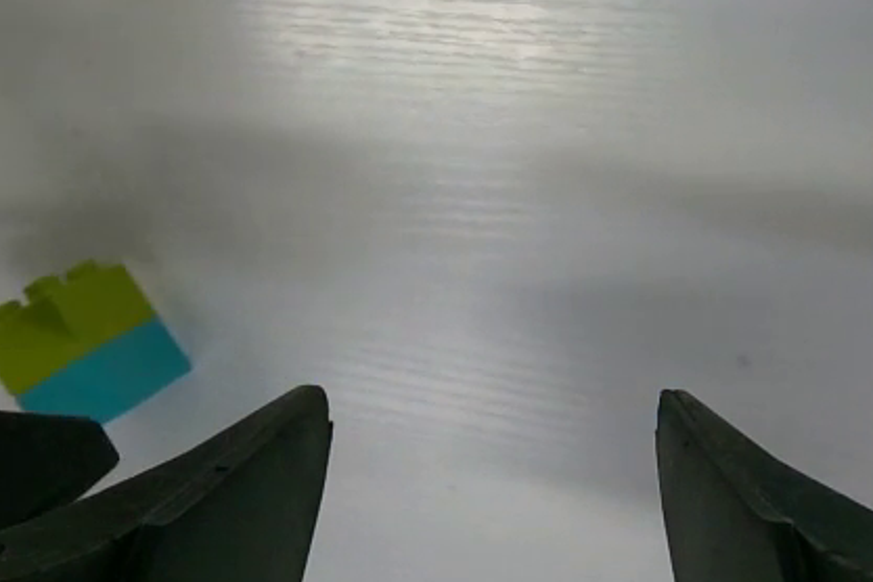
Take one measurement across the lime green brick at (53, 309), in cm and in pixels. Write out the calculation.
True span ≈ 2.3 cm
Endpoints: (38, 281), (80, 356)
Span in the image = √((80 − 38)² + (356 − 281)²) = 86 px
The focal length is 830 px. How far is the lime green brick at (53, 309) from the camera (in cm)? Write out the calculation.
Distance from the camera = focal length × true span / span in the image = 830 × 2.3 / 86 = 22.2 cm
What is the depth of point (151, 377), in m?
0.24
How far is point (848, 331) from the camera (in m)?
0.21
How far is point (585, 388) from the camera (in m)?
0.23
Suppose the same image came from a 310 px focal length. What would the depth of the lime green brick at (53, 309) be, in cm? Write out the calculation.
Distance from the camera = focal length × true span / span in the image = 310 × 2.3 / 86 = 8.3 cm
